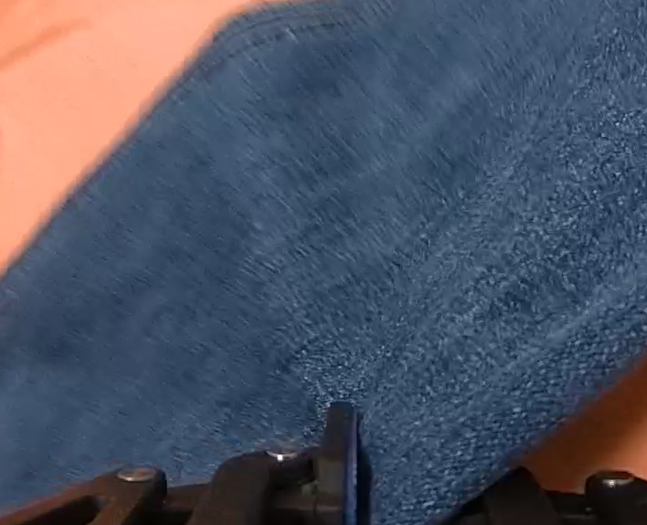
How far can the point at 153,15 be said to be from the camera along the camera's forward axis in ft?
1.201

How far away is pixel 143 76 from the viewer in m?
0.342

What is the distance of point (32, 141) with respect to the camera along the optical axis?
401 mm

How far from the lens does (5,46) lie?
0.531 m

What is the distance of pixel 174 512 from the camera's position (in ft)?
0.284

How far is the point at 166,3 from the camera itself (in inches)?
14.27

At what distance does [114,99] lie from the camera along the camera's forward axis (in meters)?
0.352
